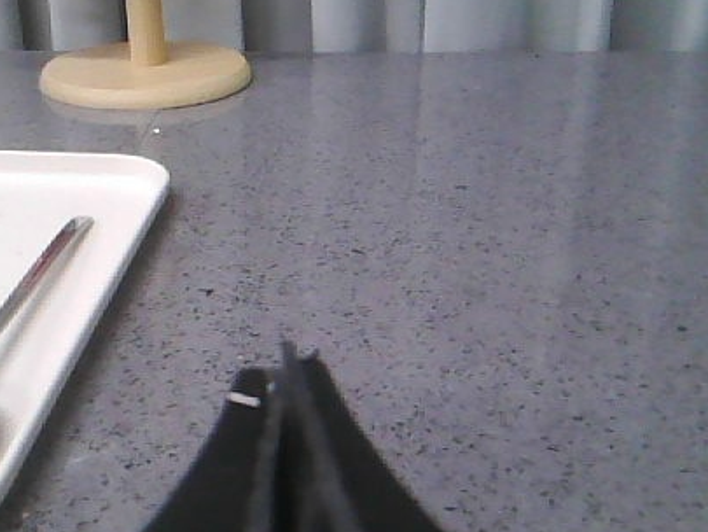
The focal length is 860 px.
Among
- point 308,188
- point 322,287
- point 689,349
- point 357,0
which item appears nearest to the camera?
point 689,349

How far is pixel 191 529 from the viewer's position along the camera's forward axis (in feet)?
0.251

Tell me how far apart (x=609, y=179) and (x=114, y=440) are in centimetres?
29.5

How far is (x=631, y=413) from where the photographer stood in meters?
0.280

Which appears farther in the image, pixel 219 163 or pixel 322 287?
pixel 219 163

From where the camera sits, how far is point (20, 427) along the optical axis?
259 millimetres

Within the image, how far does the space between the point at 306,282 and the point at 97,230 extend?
0.105m

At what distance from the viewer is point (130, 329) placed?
1.018 feet

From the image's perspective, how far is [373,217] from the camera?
0.403 metres

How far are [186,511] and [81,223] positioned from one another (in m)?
0.320

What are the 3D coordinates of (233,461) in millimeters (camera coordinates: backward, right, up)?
(-88, -12, -20)

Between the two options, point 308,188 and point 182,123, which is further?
point 182,123

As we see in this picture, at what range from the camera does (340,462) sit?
8.9 cm

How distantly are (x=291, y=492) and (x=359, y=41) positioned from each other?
0.627m

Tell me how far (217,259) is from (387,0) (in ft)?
1.273

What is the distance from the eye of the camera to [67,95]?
1.812 feet

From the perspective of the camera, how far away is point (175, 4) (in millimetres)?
660

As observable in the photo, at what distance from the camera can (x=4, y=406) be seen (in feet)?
0.879

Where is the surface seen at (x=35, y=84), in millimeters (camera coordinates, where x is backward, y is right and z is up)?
(-589, -226, 128)

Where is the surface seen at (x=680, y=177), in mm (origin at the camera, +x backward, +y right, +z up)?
(-455, 164, 46)

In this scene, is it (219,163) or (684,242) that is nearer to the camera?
(684,242)

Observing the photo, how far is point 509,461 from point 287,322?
0.097 m

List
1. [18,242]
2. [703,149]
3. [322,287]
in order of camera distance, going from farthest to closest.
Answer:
[703,149] → [18,242] → [322,287]
